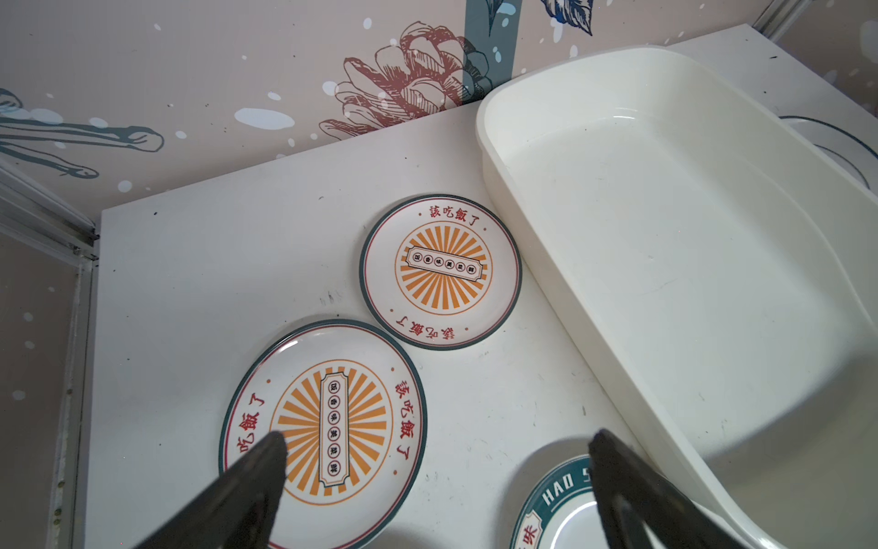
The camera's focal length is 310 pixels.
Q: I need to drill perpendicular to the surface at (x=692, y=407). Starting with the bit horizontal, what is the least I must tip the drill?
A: around 89 deg
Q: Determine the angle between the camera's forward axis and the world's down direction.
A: around 25 deg
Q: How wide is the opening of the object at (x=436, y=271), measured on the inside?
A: around 17 cm
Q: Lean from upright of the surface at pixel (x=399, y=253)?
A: around 83 deg
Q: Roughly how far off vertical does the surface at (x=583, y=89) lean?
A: around 16 deg
